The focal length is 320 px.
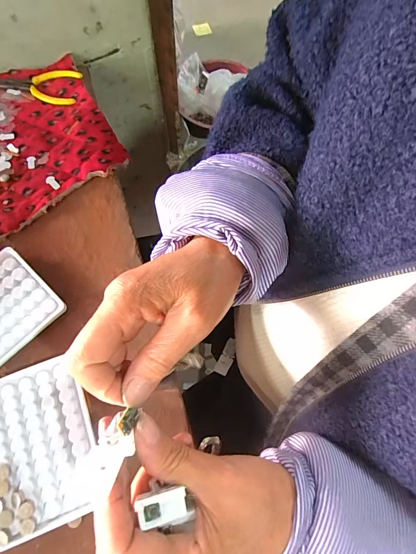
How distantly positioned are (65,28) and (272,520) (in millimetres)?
575

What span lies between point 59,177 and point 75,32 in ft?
0.72

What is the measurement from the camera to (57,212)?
36.3 cm

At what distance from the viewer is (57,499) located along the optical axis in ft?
0.84

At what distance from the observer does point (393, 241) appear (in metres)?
0.20

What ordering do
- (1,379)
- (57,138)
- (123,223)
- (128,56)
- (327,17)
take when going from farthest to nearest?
(128,56)
(57,138)
(123,223)
(1,379)
(327,17)

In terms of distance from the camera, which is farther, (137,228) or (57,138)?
(137,228)

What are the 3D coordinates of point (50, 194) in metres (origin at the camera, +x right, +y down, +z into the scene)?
(-0.181, -0.094, 0.364)

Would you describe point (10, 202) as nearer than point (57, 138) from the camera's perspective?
Yes

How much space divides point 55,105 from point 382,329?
461mm

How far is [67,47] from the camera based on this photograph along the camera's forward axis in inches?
17.57

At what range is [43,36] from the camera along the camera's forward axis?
42.2cm

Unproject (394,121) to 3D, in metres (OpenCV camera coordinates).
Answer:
(0.102, -0.085, 0.178)

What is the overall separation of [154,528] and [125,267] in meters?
0.23

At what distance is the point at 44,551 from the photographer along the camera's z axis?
246 mm

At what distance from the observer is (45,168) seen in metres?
0.38

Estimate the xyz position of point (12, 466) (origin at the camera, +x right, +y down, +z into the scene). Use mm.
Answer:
(-167, 161, 263)

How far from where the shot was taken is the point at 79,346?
0.559ft

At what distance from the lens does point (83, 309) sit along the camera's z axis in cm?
31.8

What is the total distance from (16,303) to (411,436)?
13.51 inches

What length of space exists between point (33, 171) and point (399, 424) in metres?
0.43

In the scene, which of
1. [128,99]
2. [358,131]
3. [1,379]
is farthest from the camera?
[128,99]

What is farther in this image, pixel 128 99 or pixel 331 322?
pixel 128 99
